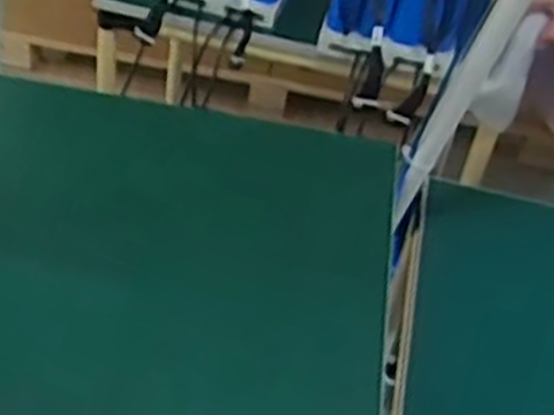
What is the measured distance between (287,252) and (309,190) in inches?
3.08

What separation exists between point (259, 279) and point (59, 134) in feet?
0.910

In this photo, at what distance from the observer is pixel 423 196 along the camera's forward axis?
1147mm

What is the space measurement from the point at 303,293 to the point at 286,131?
0.631 ft

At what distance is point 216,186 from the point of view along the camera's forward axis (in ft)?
3.401

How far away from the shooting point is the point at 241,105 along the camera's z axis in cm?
218.7

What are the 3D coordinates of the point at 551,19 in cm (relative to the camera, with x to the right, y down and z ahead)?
(31.5, -22.3, 119.0)

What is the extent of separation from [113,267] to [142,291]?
3.9cm

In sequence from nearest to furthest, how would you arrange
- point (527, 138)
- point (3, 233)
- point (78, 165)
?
point (3, 233) → point (78, 165) → point (527, 138)

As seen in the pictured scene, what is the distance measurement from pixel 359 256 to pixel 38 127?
379mm

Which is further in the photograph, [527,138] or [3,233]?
[527,138]

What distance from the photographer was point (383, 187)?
3.597 feet

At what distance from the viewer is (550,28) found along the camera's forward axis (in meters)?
1.202

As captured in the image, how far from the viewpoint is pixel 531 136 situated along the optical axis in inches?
85.39

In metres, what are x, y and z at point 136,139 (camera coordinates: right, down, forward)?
(-0.158, -0.076, 1.059)

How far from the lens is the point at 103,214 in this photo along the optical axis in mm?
1019

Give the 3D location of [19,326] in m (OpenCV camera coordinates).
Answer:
(-0.254, 0.119, 0.919)

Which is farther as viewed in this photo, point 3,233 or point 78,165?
point 78,165

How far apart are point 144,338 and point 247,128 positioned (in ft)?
0.887

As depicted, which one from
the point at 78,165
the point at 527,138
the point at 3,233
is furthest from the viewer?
the point at 527,138

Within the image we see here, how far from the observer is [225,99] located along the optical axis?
7.169 ft

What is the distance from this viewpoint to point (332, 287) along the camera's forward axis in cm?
101.5
